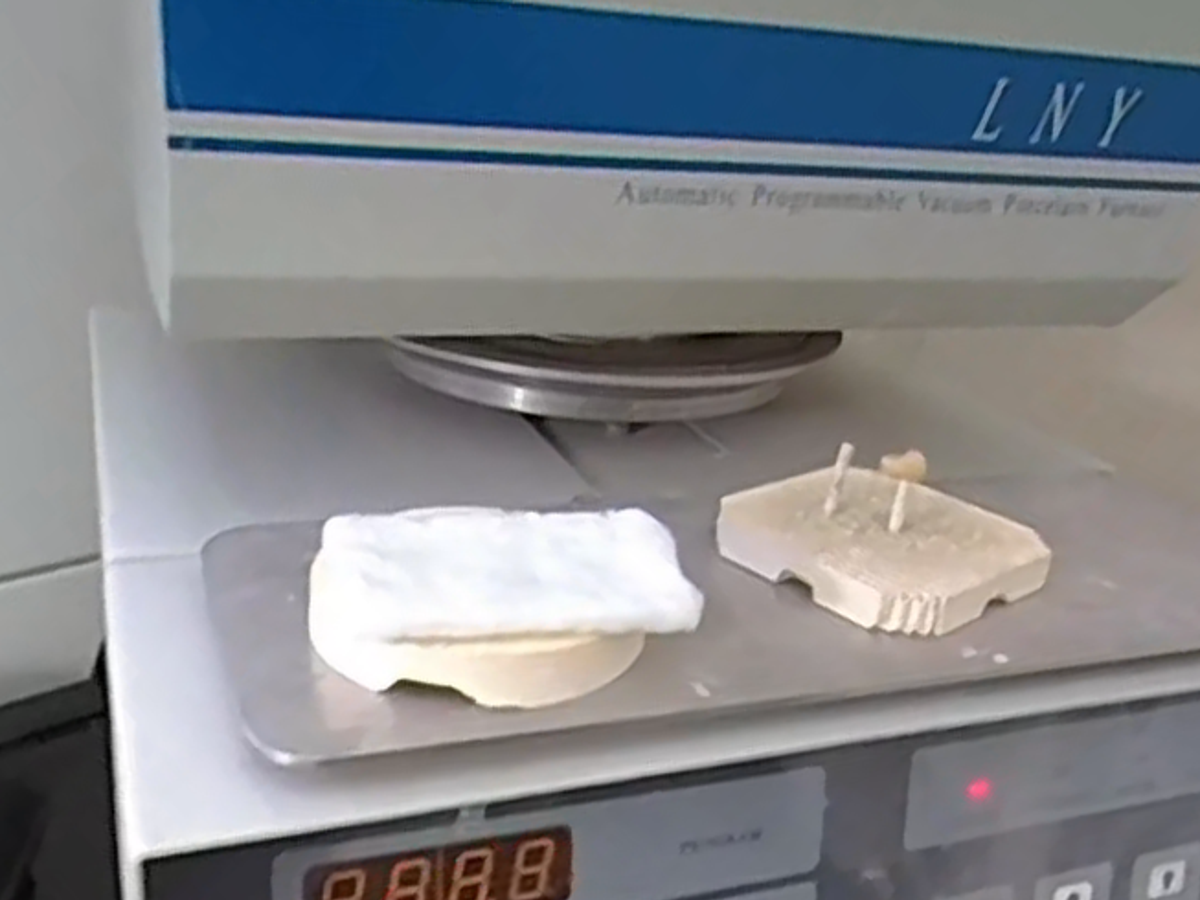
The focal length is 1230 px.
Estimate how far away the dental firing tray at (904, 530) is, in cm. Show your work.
Edges: (715, 524), (1052, 561)
Real span ≈ 8.2 cm
Span in pixels = √((1052 - 715)² + (561 - 524)²) = 339 px
Distance = focal length × real span / span in pixels = 1230 × 8.2 / 339 = 29.8 cm
